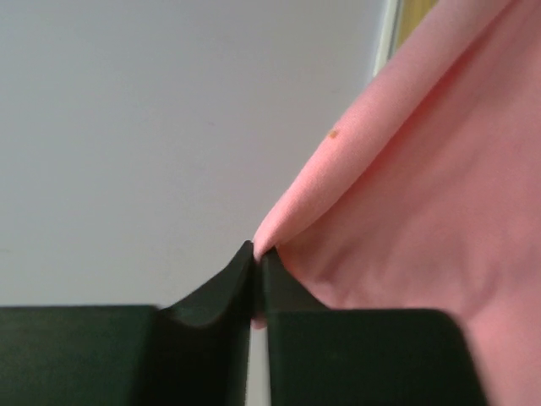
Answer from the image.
**Find the distance between the spot at (25, 200) and the spot at (222, 141). Measure in cm. Tell me briefly.**
Estimated: 17.7 cm.

**Between the spot at (12, 272) and the spot at (361, 77), which is further from where the shot was taken? Answer in a sentence.**
It would be the spot at (361, 77).

**Is the spot at (294, 168) less than 20 cm from the camera? Write 1 for yes and 0 for no.**
0

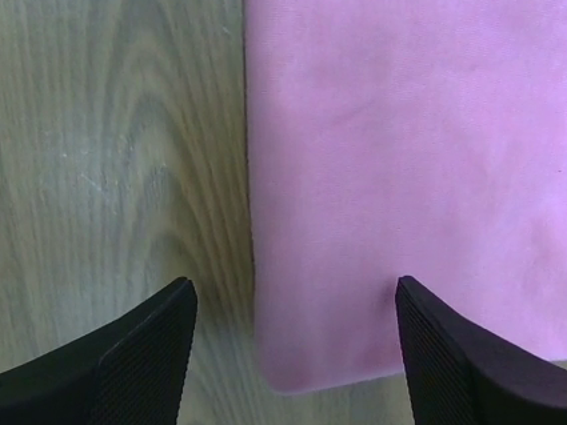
**Find the distance between the spot at (123, 123) and the spot at (418, 241). Measure in cm. Tell me briefly.**
Estimated: 9.5 cm.

**Is the spot at (418, 241) less than 8 cm from the camera? Write 1 for yes and 0 for no.**
0

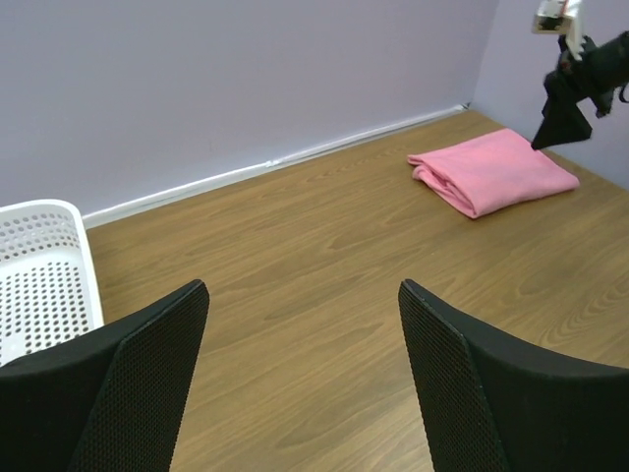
**Find the distance between the spot at (485, 320) and the spot at (146, 203). Measure in cm. Tell me briefly.**
Estimated: 58.0 cm.

**Is the spot at (58, 29) less than 22 cm from the camera? Write 1 for yes and 0 for no.**
0

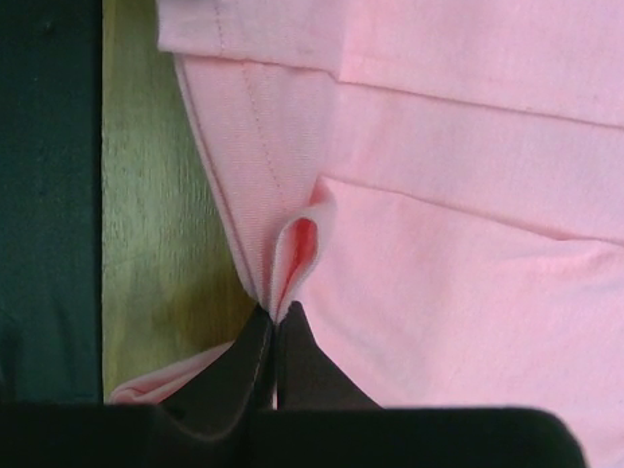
**Find the distance between the spot at (339, 307) and the spot at (616, 397). Measure in cm. Tell me briefly.**
Estimated: 14.4 cm.

**Is the spot at (379, 93) less than 40 cm from the camera? Write 1 for yes and 0 for no.**
1

